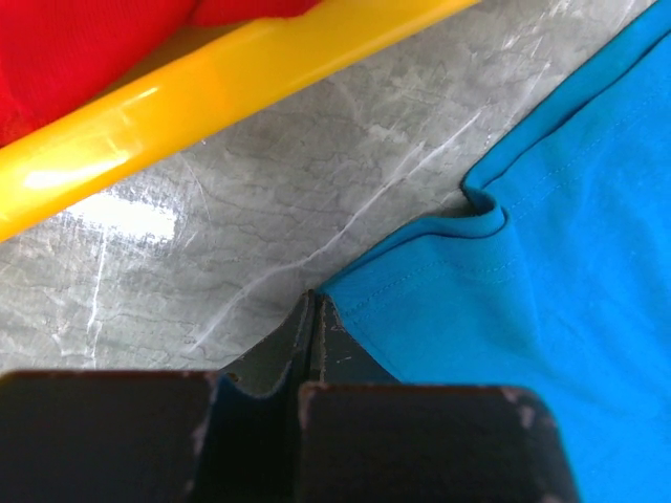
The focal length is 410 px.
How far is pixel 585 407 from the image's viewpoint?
0.203m

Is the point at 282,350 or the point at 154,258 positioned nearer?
the point at 282,350

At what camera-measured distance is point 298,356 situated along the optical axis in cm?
8.8

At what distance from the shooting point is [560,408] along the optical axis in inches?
7.88

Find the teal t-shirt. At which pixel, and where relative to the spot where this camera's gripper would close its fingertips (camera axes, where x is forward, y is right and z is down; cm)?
(565,314), offset (2.8, 10.7, 0.9)

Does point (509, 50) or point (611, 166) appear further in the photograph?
point (611, 166)

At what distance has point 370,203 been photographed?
0.472ft

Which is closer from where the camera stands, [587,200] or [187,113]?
[187,113]

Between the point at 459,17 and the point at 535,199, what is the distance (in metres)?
0.070

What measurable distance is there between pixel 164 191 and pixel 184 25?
68 mm

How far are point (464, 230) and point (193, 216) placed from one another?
0.095 m

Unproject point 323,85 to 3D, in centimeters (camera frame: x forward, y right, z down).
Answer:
(12.6, -0.3, -5.2)

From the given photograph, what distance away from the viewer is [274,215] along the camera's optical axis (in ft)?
0.453

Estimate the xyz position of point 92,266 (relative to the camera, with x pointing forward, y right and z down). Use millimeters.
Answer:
(132, -78, 4)

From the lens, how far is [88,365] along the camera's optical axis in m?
0.144

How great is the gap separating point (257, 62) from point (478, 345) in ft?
0.492

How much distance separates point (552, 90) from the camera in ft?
0.467

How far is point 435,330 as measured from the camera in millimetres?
168
